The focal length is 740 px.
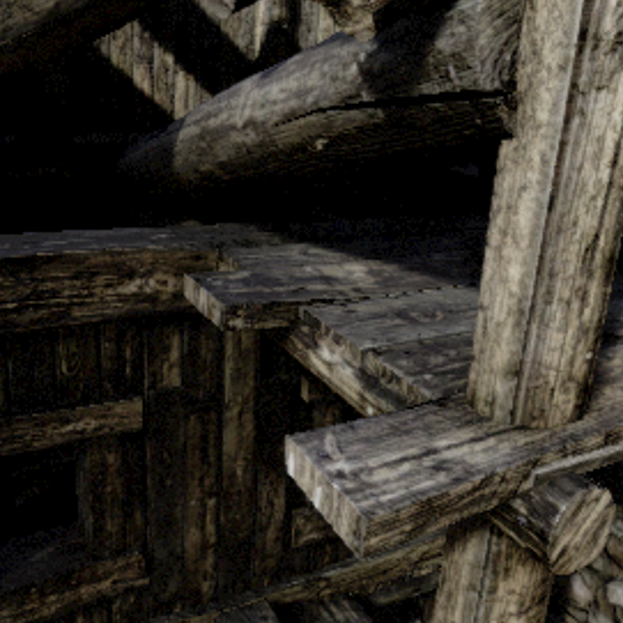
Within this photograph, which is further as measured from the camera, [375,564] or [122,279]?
[375,564]

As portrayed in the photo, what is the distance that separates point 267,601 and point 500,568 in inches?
127

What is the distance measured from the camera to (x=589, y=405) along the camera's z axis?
246 centimetres

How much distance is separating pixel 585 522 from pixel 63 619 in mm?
3805

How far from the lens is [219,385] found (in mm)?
4677

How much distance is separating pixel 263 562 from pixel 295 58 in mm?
3562

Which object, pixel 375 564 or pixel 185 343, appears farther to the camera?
pixel 375 564

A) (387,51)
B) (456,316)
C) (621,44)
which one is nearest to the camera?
(621,44)

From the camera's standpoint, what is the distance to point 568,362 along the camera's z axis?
2.25 m

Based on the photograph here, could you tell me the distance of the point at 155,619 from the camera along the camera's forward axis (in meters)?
5.07

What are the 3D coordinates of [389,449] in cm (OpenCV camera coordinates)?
(25, 44, 226)

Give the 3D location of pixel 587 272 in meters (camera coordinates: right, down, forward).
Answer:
(0.84, -0.11, 2.15)

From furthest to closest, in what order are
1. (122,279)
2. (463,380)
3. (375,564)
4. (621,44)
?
(375,564)
(122,279)
(463,380)
(621,44)

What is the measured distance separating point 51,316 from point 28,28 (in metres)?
1.39

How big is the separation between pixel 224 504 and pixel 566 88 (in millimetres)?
3761

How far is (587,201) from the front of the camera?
2.08m

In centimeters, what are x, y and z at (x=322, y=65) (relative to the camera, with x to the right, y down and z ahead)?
(6, -93, 288)

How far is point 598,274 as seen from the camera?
85.4 inches

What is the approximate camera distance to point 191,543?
501 cm

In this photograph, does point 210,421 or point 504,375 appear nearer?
point 504,375

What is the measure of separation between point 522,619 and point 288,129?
215cm

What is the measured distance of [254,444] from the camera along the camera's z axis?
4.85 meters

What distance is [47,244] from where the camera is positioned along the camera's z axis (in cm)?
402
